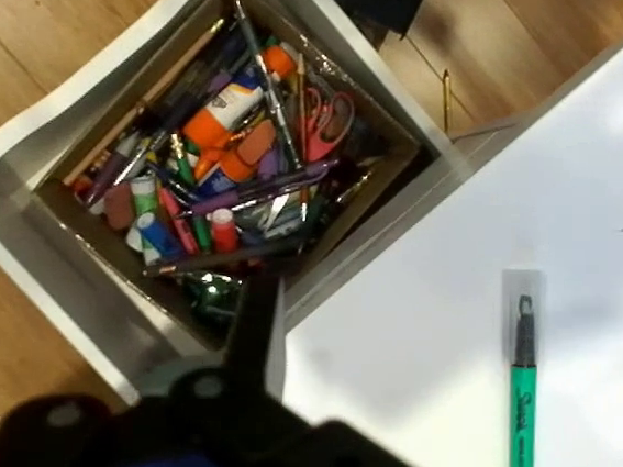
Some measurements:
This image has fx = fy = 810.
Input: Determine whether the purple pen at (257, 192) is located at a distance greater than 300 mm from the camera.
Output: yes
Input: Is it the case that the orange-and-white bottle at (222, 112) is closer to the camera than the surface at (579, 325)?
Output: no
Input: What's the depth to the surface at (614, 354) in mm? Just the number.
Output: 352
Input: Please give distance of the orange-and-white bottle at (222, 112) from the purple pen at (257, 192). (in mm) Just the number.
Output: 71
Input: Farther one, the surface at (524, 26) or the surface at (331, 74)?
Output: surface at (524, 26)
Input: Quick one: depth of the surface at (405, 435) in mm? Just the number.
Output: 349
Input: Give me the depth of the surface at (471, 276). (in mm) Just the number.
Output: 345
